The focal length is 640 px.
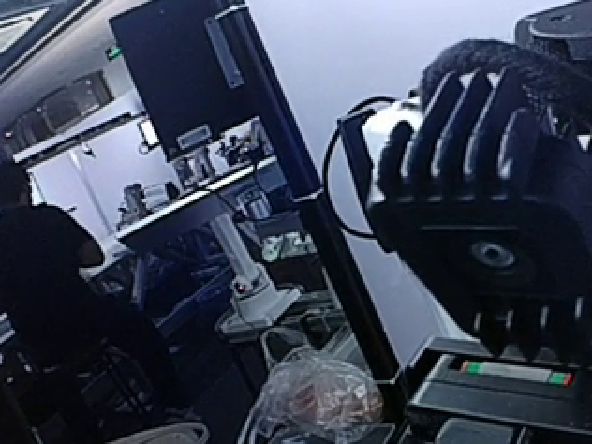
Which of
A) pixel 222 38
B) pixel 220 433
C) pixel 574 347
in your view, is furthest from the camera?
pixel 220 433

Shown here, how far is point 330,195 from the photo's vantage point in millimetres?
819

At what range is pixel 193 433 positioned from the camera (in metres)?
1.421

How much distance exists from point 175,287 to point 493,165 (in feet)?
13.537

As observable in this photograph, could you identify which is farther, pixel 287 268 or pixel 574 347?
pixel 287 268

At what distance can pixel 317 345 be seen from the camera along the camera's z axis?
4.169 ft

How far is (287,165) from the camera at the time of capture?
2.674 feet

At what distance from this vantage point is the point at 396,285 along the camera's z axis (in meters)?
0.825

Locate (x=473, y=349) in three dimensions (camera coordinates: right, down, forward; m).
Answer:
(0.046, 0.033, 0.160)

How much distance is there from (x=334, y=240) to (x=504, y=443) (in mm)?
698

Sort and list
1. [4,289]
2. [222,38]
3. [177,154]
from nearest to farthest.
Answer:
1. [222,38]
2. [177,154]
3. [4,289]

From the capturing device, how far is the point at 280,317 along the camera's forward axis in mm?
1433

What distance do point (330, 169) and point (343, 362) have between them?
331mm

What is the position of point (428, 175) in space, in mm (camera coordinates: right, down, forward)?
(19, -7, 91)

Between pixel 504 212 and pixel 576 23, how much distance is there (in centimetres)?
11.7

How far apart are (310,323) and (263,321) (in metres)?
0.128

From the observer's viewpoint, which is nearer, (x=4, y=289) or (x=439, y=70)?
(x=439, y=70)

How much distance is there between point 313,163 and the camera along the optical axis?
81.0 cm

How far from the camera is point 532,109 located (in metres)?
0.087

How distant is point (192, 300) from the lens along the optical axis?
4.033 meters

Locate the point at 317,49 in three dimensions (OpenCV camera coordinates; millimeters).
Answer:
(22, -205, 748)

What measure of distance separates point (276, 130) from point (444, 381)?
0.673 metres
